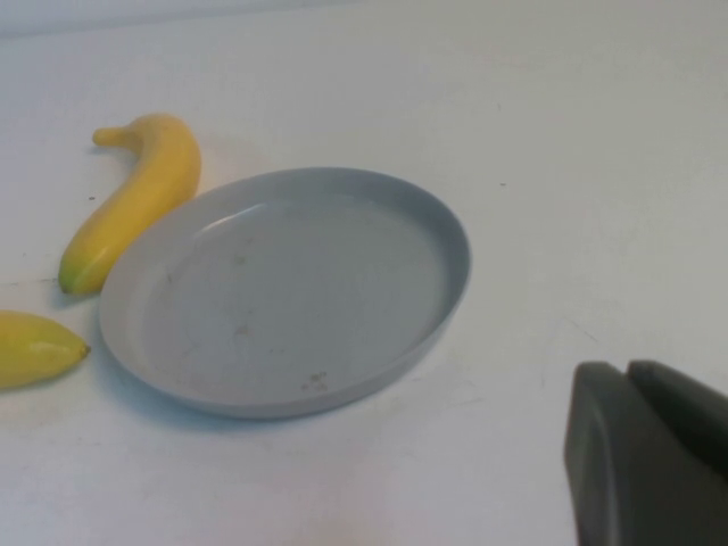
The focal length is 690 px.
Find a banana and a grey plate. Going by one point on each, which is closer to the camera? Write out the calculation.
Banana: pixel (163, 181), depth ≈ 42.3 cm
Grey plate: pixel (289, 290), depth ≈ 36.3 cm
Comparison: 36.3 < 42.3
Closer to the camera: grey plate
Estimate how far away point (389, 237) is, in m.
0.39
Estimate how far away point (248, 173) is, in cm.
46.9
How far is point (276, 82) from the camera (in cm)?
58.2
